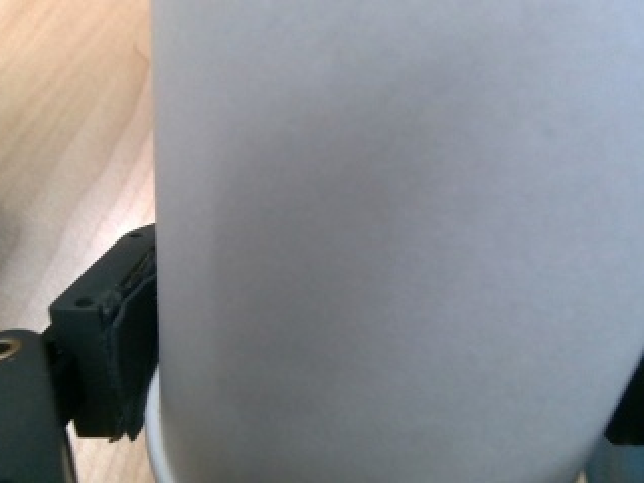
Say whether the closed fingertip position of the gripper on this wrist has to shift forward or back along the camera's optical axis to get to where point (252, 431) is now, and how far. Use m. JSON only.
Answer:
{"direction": "back", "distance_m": 0.054}

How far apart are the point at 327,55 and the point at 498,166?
0.063 feet

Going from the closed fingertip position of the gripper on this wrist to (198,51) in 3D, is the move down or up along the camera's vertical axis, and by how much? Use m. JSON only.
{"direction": "up", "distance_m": 0.022}

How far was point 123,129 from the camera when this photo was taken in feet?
0.707

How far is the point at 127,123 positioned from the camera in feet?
0.717

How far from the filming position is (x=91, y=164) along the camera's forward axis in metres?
0.199

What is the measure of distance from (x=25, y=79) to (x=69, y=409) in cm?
21.3

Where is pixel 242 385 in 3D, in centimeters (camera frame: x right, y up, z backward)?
(-1.0, -1.9, -5.6)

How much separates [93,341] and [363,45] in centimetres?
5.7

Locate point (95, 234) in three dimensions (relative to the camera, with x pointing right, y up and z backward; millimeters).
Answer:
(-96, 3, -181)

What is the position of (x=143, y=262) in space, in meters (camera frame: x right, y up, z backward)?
(-0.033, -0.004, -0.079)

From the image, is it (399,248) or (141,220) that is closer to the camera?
(399,248)

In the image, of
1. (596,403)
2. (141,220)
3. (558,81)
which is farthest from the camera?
(141,220)

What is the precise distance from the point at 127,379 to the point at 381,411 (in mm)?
45

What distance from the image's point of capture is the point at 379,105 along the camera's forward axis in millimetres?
41

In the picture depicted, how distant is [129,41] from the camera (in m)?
0.252

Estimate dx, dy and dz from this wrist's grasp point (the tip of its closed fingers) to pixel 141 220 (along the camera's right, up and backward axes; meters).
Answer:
(-0.085, 0.011, -0.080)

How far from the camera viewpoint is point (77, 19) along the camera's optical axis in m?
0.249

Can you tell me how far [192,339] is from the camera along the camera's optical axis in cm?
5.8

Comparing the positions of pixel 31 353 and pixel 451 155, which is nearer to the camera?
pixel 451 155

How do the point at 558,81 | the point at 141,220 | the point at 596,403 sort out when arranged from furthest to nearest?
the point at 141,220 > the point at 596,403 > the point at 558,81

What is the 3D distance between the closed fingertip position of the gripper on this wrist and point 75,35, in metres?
0.229

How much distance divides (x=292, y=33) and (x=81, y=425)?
2.81 inches

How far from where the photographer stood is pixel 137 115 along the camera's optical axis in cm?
22.3

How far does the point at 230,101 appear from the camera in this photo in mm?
45

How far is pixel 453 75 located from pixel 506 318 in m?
0.027

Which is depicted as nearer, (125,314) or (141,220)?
(125,314)
